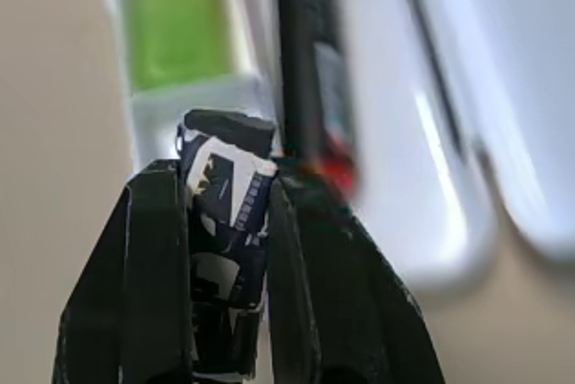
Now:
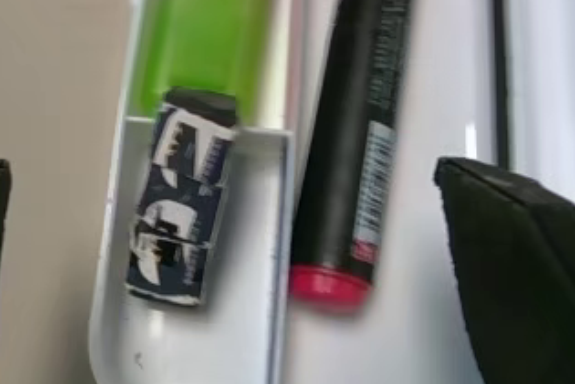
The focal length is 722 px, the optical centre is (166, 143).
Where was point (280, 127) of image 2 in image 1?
[253, 70]
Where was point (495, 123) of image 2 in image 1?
[417, 22]
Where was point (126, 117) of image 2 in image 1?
[131, 100]
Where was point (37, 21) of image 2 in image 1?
[44, 50]
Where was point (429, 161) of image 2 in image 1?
[375, 65]
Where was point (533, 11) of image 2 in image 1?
out of view
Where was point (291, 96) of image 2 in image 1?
[253, 47]
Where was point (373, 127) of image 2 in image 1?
[320, 49]
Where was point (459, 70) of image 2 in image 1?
out of view
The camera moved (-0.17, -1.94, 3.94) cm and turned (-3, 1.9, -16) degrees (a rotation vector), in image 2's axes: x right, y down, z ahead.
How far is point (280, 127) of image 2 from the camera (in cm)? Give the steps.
Match in image 1: (253, 70)
Lens distortion: small
Corrected for the turn = (253, 70) rotated by (3, -1.9, 16) degrees = (252, 56)
Shift in y = 56 - 127 = -71 px
Pixels from centre = 56 - 143 = -87 px
Depth = (focal length * move down - pixels from centre * move ahead) / shift = (722 * (-1.94) - (-87) * 3.94) / (-71) = (-1400.68 - (-342.78)) / (-71) = -1057.9 / (-71) = 14.9 cm
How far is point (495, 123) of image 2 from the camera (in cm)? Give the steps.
Match in image 1: (417, 22)
Lens distortion: small
Corrected for the turn = (417, 22) rotated by (3, -1.9, 16) degrees = (421, 56)
Shift in x = 421 - 495 = -74 px
Pixels from centre = 421 - 166 = 255 px
Depth = (focal length * move right - pixels from centre * move ahead) / shift = (722 * (-0.17) - 255 * 3.94) / (-74) = (-122.74 - 1004.7) / (-74) = -1127.44 / (-74) = 15.2 cm
